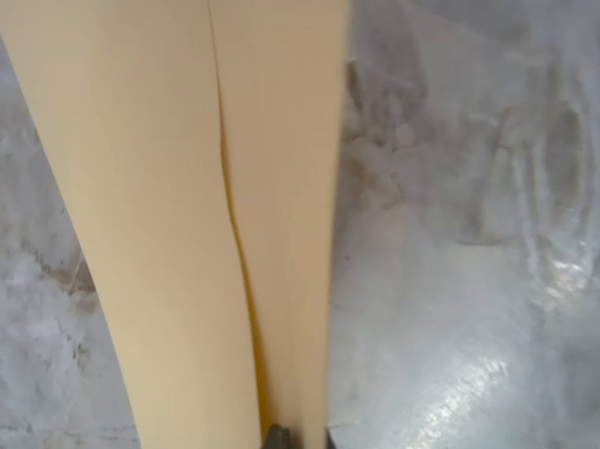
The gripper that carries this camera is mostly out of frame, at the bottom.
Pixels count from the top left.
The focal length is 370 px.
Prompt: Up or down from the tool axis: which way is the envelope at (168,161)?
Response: Up

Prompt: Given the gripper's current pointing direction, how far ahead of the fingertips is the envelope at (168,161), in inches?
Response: 3.0 in

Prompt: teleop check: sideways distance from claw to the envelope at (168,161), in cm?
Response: Left 5.2 cm

